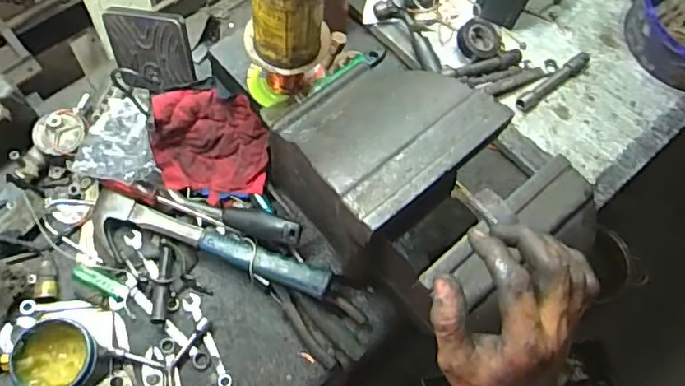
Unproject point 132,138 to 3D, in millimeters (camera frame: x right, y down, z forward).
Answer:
(-293, -76, 785)

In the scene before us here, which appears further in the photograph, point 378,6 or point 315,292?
point 378,6

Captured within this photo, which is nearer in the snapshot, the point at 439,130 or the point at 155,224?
the point at 439,130

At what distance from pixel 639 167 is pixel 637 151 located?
2.6cm

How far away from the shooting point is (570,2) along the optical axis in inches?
38.96

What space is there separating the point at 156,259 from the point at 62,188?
0.178 metres

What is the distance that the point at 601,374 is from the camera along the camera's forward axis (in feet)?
4.896

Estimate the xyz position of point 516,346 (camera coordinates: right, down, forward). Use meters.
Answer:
(0.113, 0.099, 0.378)

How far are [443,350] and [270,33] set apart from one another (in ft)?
1.209

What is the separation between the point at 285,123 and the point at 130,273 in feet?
0.993

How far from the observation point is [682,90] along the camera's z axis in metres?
0.921

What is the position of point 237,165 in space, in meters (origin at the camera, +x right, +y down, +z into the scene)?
(-0.140, -0.036, 0.755)

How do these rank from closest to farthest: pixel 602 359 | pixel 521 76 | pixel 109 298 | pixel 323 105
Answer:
pixel 323 105 → pixel 109 298 → pixel 521 76 → pixel 602 359

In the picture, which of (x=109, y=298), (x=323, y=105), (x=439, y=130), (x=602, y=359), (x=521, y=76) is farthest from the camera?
(x=602, y=359)

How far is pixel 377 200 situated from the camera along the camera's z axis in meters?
0.536

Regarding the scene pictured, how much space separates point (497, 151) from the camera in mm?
886

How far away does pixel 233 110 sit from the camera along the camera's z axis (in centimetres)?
73.2

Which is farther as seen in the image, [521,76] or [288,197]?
[521,76]

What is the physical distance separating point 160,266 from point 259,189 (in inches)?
6.57

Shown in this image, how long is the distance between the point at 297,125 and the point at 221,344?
30.3 cm

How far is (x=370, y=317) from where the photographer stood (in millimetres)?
766

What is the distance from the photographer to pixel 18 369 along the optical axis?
0.634 metres

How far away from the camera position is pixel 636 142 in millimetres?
890
